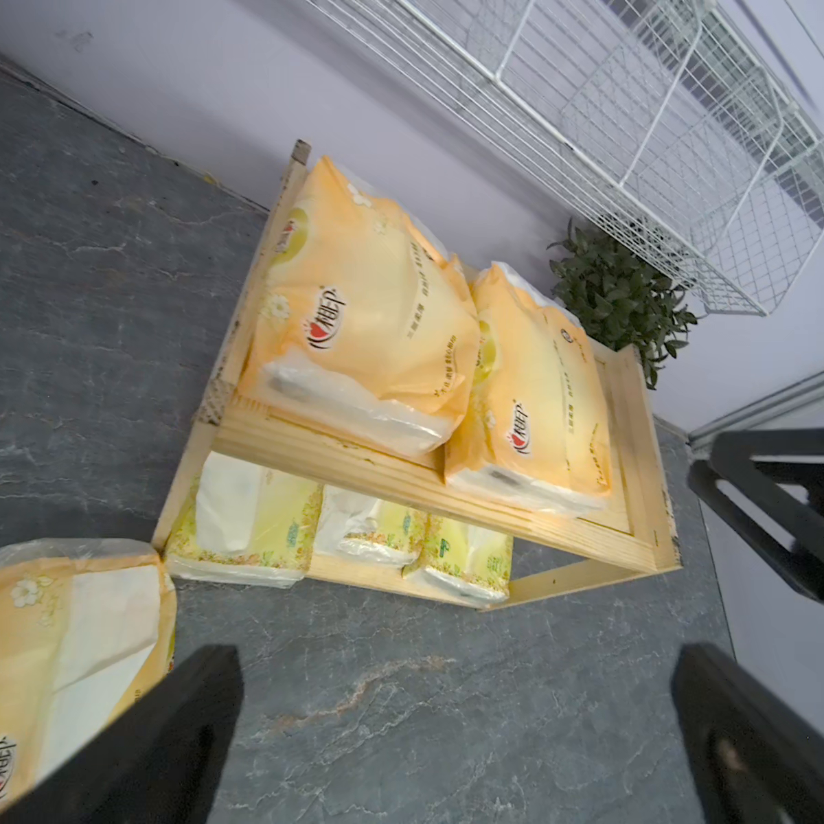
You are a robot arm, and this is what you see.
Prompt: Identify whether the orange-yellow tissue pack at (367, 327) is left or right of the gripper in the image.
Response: left

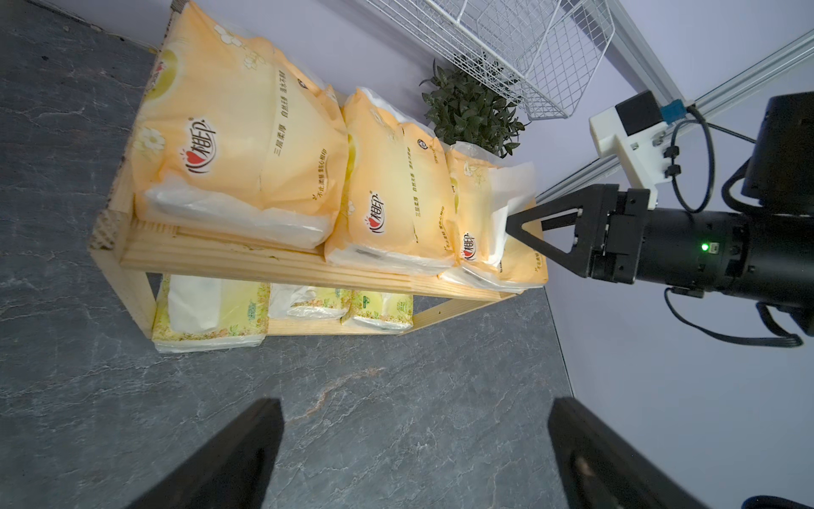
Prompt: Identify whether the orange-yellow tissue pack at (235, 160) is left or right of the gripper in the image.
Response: left

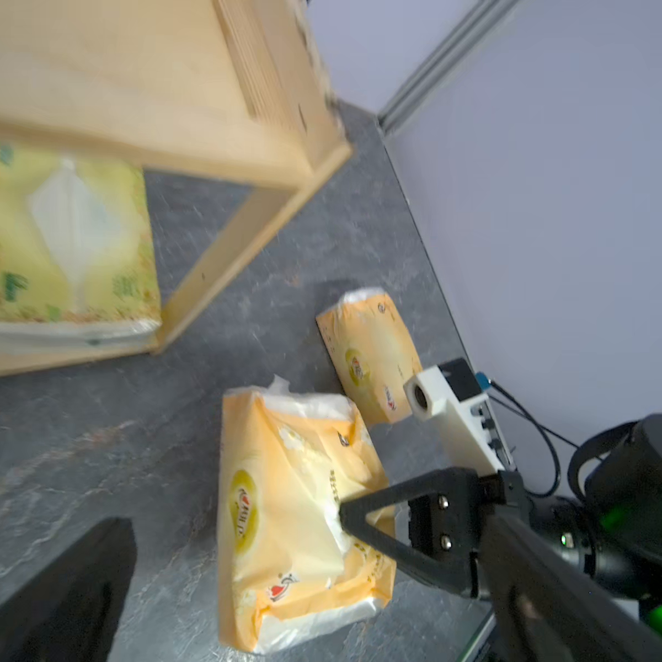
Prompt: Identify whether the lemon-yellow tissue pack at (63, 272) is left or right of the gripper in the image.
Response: left

